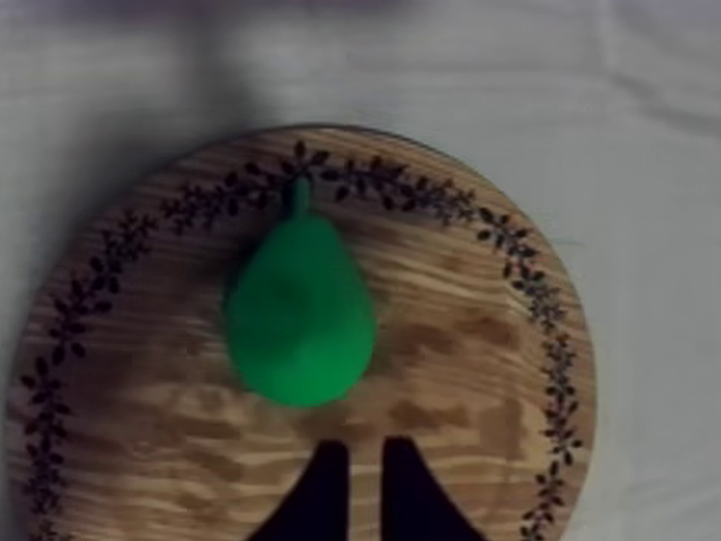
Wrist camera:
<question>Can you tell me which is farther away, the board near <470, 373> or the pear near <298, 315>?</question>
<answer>board</answer>
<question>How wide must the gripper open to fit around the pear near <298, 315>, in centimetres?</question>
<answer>5.9</answer>
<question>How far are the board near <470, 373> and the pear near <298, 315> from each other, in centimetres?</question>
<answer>12.0</answer>
